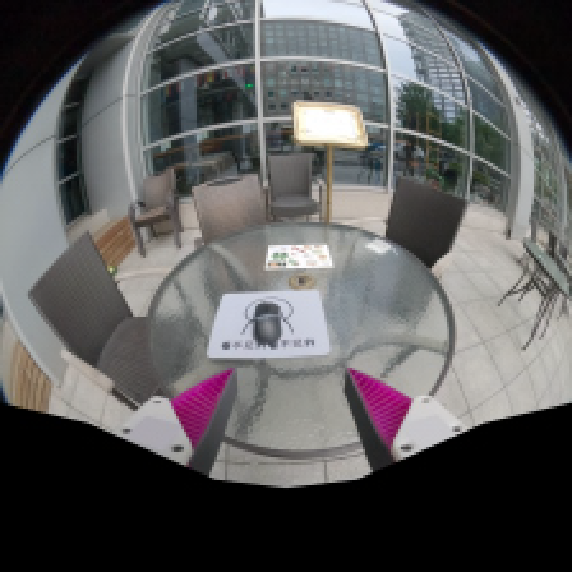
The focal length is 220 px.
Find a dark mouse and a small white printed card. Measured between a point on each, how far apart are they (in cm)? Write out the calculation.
Dark mouse: at (266, 317), depth: about 48.4 cm
Small white printed card: at (246, 325), depth: about 51.9 cm
Offset across the image: about 5.7 cm
Depth offset = 51.9 - 48.4 = 3.5 cm
Total distance = sqrt(offset across the image^2 + depth offset^2) = sqrt(5.7^2 + 3.5^2) = 6.7 cm
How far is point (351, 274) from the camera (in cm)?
66.5
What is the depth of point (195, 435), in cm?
7.4
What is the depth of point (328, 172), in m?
1.23
